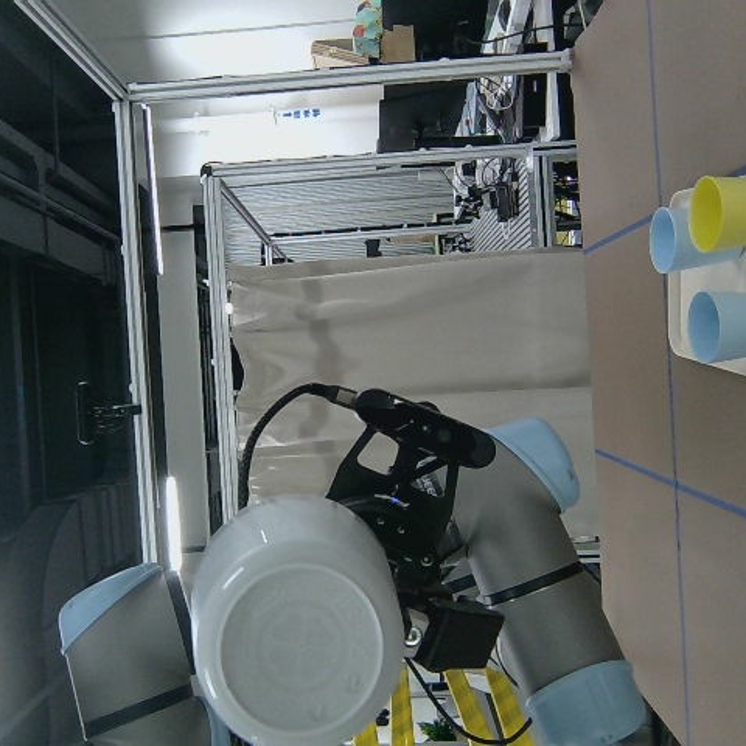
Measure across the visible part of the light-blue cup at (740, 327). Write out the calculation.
Physical span ≈ 6.4 cm
Opposite edges: (740, 292), (740, 356)
Apparent span = 356 - 292 = 64 px
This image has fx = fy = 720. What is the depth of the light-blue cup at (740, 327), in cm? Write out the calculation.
Depth = focal length * physical span / apparent span = 720 * 6.4 / 64 = 72.0 cm
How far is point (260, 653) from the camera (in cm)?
28.1
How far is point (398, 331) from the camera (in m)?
2.017
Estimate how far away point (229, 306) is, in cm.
205.9
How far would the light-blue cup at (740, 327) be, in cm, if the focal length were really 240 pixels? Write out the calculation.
Depth = focal length * physical span / apparent span = 240 * 6.4 / 64 = 24.0 cm
